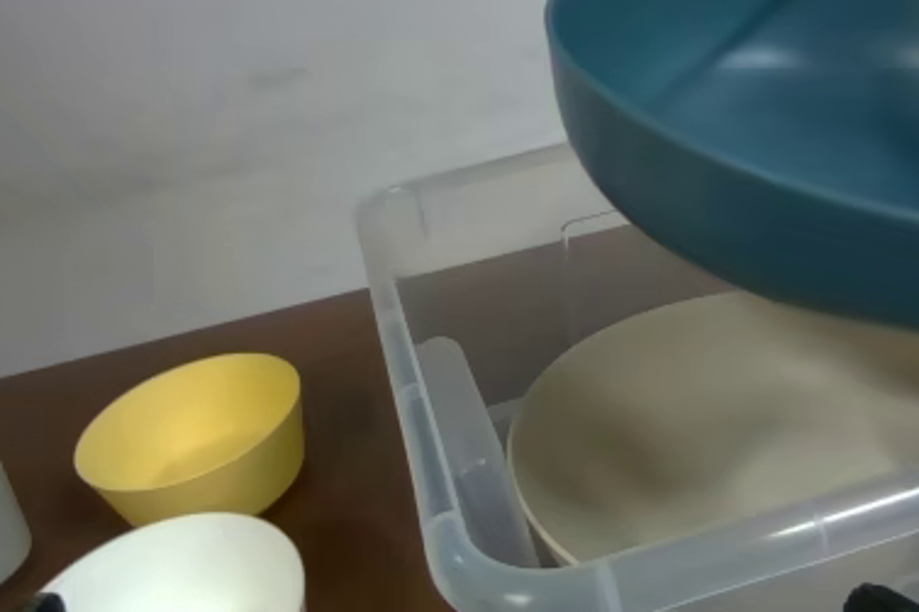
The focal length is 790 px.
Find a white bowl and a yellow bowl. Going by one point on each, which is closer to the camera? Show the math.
White bowl: pixel (184, 596), depth ≈ 33.9 cm
Yellow bowl: pixel (196, 444), depth ≈ 44.6 cm
Compare the depths: 33.9 < 44.6
Closer to the camera: white bowl
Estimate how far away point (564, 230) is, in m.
0.395
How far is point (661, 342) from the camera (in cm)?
37.1
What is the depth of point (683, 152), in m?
0.173
